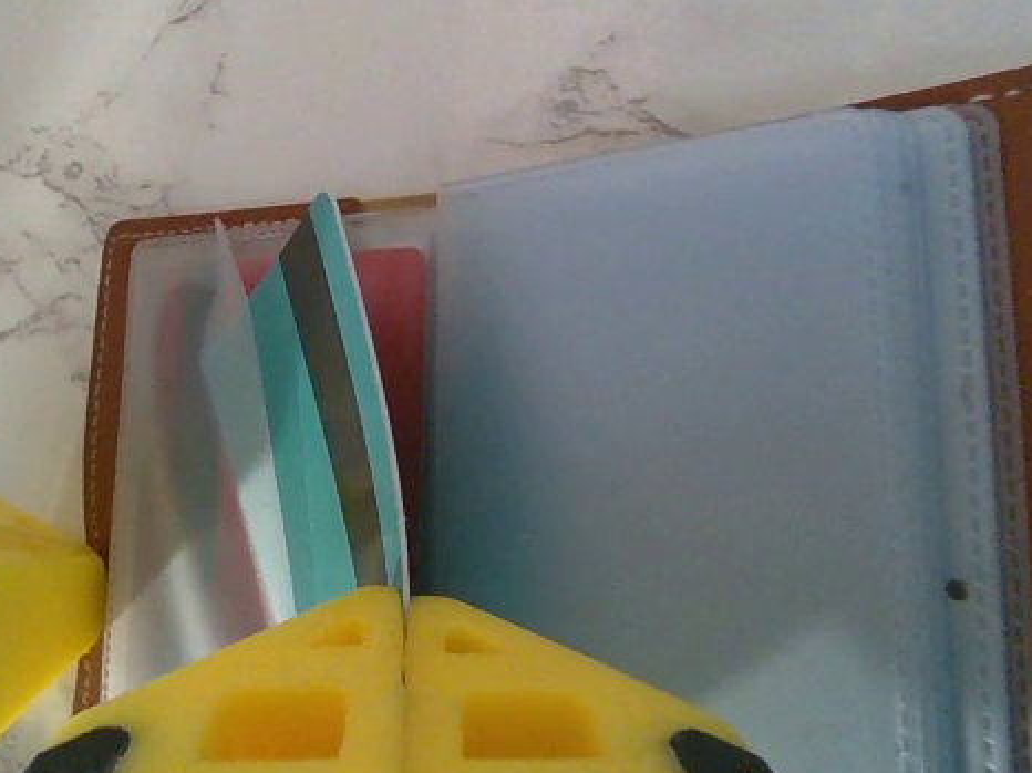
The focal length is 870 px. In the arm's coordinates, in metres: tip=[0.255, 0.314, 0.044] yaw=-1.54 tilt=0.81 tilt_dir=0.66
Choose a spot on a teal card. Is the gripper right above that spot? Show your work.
Teal card: pixel (335, 410)
Where the gripper would land: (498, 614)
Offset right in the picture ≈ -0.010 m
Offset up in the picture ≈ 0.025 m
Picture right, in the arm's axes = (cos(yaw), sin(yaw)) = (cos(-1.54), sin(-1.54)) = (0.031, -1.000)
Picture up, in the arm's axes = (-sin(yaw), cos(yaw)) = (1.000, 0.031)
Move = offset right × picture right + offset up × picture up = -0.010 × (0.031, -1.000) + 0.025 × (1.000, 0.031) = (0.025, 0.011) m
New position = tip + move = (0.255, 0.314) + (0.025, 0.011) = (0.280, 0.325) m
Distance to move = √(0.025² + 0.011²) = 0.027 m
Lined up (within 0.02 m)? 0.027 ≥ 0.02, so no
